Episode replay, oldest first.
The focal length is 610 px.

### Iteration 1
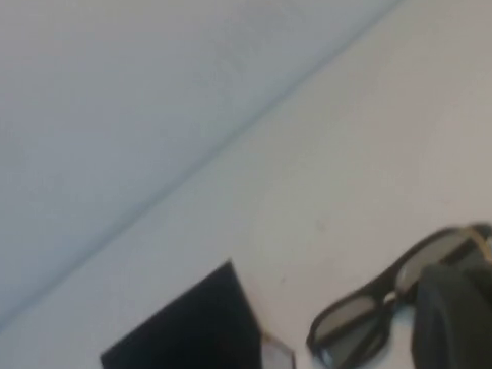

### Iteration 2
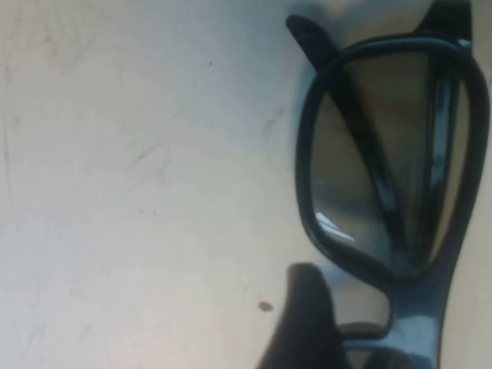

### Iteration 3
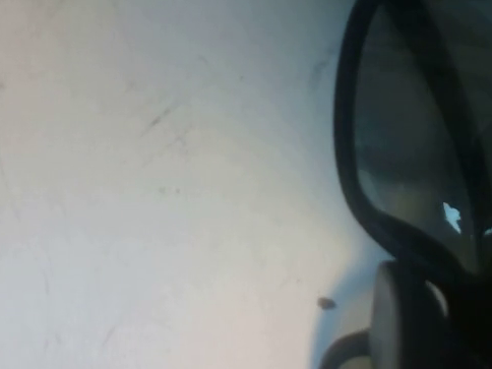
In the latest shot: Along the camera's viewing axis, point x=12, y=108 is 5.4 inches out.
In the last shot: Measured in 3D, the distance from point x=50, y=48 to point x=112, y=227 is 1.7 inches.
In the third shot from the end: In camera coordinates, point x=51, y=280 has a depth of 38.7 inches.
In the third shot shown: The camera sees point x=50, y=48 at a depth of 5.2 inches.
